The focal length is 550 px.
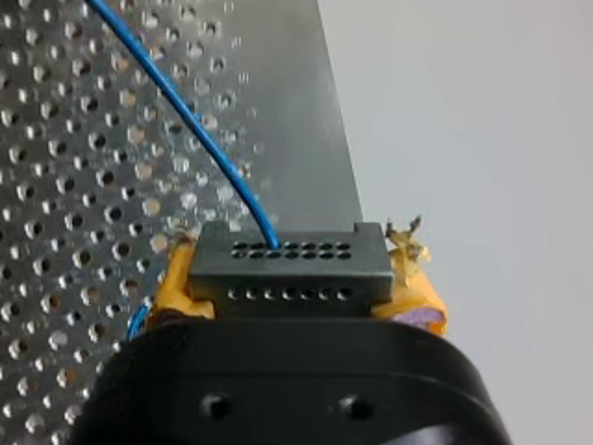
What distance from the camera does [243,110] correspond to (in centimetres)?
30.5

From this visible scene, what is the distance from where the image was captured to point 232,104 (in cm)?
30.4

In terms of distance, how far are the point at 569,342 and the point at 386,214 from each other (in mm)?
137

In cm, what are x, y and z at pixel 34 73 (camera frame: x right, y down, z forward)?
(-13.7, -7.8, 29.1)

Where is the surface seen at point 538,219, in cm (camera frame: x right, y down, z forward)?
(14.4, -0.2, 33.4)

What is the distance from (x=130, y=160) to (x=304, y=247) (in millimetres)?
196

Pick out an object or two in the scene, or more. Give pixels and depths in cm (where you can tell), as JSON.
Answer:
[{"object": "dark grey connector", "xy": [288, 266], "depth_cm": 11.9}, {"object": "thin blue cable", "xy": [204, 139]}]

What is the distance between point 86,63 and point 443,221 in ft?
0.713

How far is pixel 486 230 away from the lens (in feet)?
1.082

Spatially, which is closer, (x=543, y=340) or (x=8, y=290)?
(x=8, y=290)

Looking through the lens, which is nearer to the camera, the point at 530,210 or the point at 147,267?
the point at 147,267

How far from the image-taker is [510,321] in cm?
33.2

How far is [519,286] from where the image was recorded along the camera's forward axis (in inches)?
13.09

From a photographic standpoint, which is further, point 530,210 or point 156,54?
point 530,210

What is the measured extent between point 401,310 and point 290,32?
0.761ft

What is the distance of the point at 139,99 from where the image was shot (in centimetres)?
29.7

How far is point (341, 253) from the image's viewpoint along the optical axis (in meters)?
0.123

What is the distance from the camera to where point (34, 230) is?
29.1cm
